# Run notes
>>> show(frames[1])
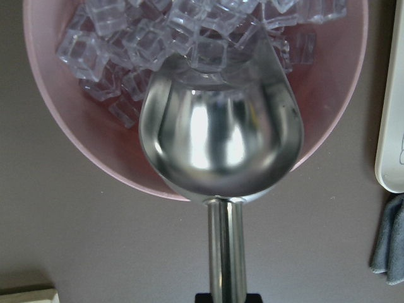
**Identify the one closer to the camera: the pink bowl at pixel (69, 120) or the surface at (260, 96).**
The surface at (260, 96)

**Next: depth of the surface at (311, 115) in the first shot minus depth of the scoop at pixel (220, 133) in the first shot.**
2.5 inches

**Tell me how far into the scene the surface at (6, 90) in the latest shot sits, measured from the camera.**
9.5 inches

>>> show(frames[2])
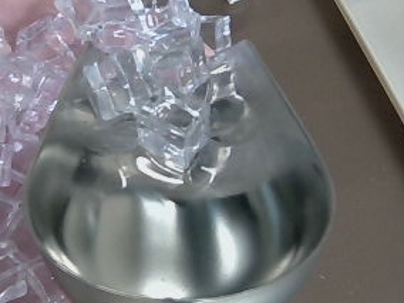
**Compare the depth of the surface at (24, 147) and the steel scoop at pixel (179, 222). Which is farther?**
The surface at (24, 147)

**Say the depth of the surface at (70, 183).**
6.5 inches

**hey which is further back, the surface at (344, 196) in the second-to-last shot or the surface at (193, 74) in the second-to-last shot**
The surface at (344, 196) in the second-to-last shot

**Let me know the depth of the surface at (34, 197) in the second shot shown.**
6.5 inches

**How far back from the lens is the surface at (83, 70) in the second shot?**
7.6 inches

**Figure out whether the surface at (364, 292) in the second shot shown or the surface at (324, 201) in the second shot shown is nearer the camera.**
The surface at (324, 201) in the second shot shown

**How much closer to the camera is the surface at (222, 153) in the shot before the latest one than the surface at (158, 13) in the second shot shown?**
3.9 inches

